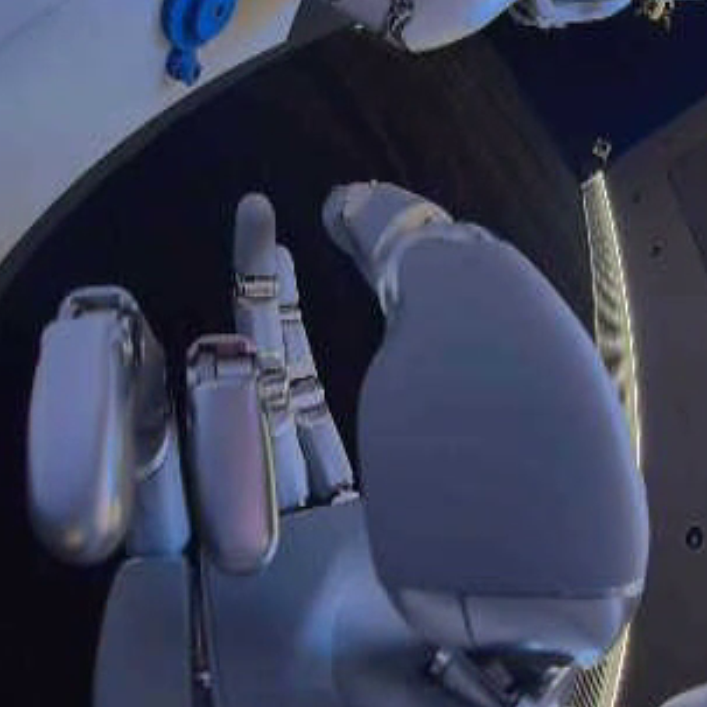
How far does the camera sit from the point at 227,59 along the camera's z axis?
21.0 cm

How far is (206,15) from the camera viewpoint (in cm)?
13.3

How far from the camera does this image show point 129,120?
0.159m

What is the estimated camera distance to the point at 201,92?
214 millimetres

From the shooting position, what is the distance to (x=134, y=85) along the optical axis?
0.141m
